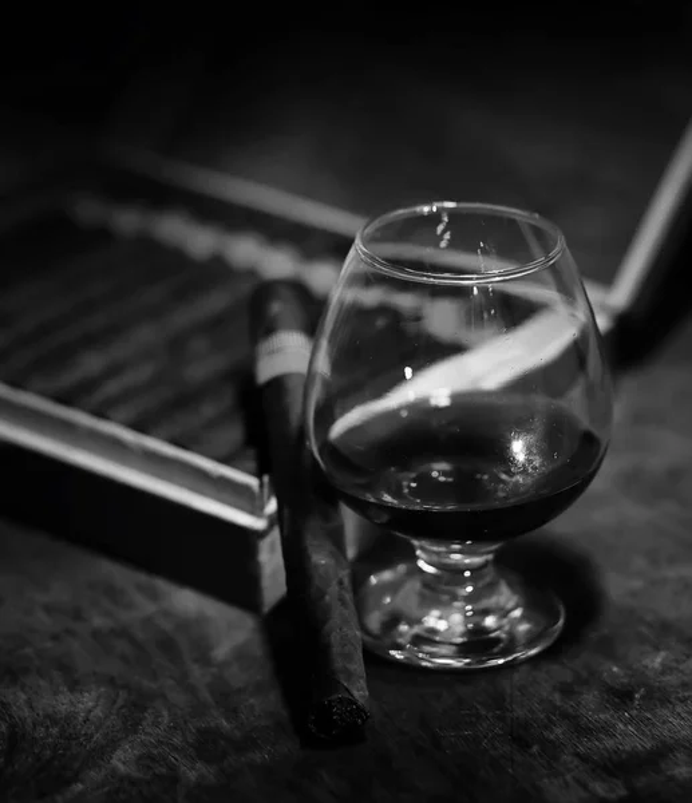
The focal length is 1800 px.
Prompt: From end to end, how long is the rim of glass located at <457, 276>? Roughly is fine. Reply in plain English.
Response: The actual length of the rim of glass located at <457, 276> is close to 0.06 metres.

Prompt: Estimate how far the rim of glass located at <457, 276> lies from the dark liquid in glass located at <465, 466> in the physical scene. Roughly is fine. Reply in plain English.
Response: distance from the dark liquid in glass located at <465, 466> to the rim of glass located at <457, 276> is roughly 0.06 metres

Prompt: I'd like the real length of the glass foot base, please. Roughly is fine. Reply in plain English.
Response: The maximum extent of the glass foot base is roughly 0.06 metres.

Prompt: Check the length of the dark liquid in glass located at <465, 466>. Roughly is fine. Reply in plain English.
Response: The longest visible dimension of the dark liquid in glass located at <465, 466> is 0.08 metres.

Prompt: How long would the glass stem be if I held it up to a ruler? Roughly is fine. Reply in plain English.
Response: In real life, the glass stem is about 0.03 metres long.

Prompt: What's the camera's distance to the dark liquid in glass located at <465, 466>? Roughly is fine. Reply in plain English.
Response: The camera sees the dark liquid in glass located at <465, 466> at a depth of 0.51 metres.

